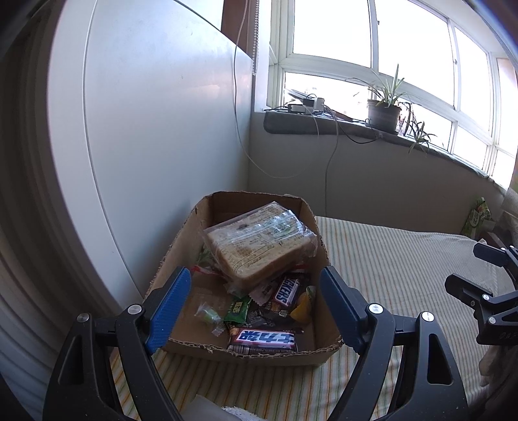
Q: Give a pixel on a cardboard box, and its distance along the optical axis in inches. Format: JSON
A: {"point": [181, 246], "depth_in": 9.0}
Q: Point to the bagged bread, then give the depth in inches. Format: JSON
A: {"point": [259, 246], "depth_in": 8.6}
